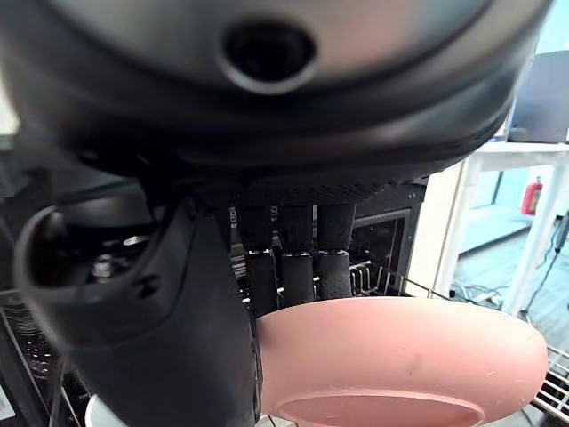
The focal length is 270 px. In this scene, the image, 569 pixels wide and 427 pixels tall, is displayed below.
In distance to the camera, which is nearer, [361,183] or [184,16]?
[184,16]

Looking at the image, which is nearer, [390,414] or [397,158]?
[397,158]

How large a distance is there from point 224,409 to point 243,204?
2.21 inches

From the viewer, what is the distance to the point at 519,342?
0.329 feet

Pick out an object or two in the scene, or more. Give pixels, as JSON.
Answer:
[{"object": "pink bowl", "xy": [401, 355]}]

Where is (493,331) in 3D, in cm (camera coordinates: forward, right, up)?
(9.8, 7.7, -4.0)

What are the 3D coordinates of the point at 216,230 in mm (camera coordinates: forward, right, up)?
(64, -16, -2)

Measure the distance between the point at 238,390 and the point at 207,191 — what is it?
5.7cm

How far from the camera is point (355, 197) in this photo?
0.289 feet

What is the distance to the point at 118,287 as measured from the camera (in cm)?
4.7

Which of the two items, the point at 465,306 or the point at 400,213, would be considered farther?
the point at 400,213

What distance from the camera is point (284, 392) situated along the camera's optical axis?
105 mm

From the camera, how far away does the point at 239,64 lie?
0.043 m

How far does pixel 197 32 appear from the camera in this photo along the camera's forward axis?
39 millimetres

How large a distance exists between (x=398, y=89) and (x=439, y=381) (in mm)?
102

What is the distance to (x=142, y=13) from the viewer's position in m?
0.037

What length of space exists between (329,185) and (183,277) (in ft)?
0.138

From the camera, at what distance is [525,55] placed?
1.96 inches
